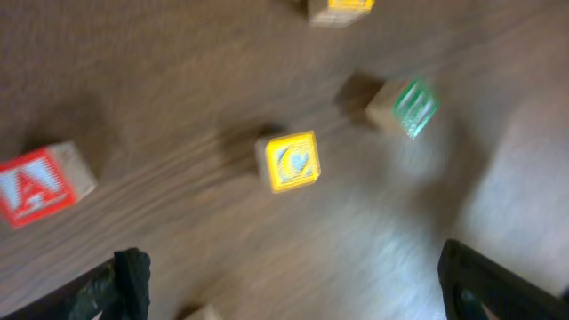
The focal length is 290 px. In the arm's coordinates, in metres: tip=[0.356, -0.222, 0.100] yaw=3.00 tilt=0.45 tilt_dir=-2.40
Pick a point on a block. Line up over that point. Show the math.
Block: pixel (46, 178)
Spot straight below the gripper: (236, 190)
Gap right in the picture ≈ -0.097 m
Gap up in the picture ≈ 0.019 m
Picture right, in the arm's axes = (cos(yaw), sin(yaw)) = (cos(3.00), sin(3.00)) = (-0.990, 0.141)
Picture up, in the arm's axes = (-sin(yaw), cos(yaw)) = (-0.141, -0.990)
Move = gap right * picture right + gap up * picture up = -0.097 * (-0.990, 0.141) + 0.019 * (-0.141, -0.990) = (0.093, -0.032) m
Target = tip + move = (0.356, -0.222) + (0.093, -0.032) = (0.449, -0.254) m
Distance to move = sqrt(0.093^2 + (-0.032)^2) = 0.098 m
Lined up before the move (within 0.02 m)? 0.098 >= 0.02, so no
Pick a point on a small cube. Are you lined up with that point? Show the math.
Small cube: pixel (404, 106)
Spot straight below the gripper: (236, 190)
Gap right in the picture ≈ 0.109 m
Gap up in the picture ≈ 0.060 m
Picture right, in the arm's axes = (cos(yaw), sin(yaw)) = (cos(3.00), sin(3.00)) = (-0.990, 0.141)
Picture up, in the arm's axes = (-sin(yaw), cos(yaw)) = (-0.141, -0.990)
Move = gap right * picture right + gap up * picture up = 0.109 * (-0.990, 0.141) + 0.060 * (-0.141, -0.990) = (-0.116, -0.044) m
Target = tip + move = (0.356, -0.222) + (-0.116, -0.044) = (0.240, -0.266) m
Distance to move = sqrt((-0.116)^2 + (-0.044)^2) = 0.124 m
Lined up (within 0.02 m)? 0.124 >= 0.02, so no
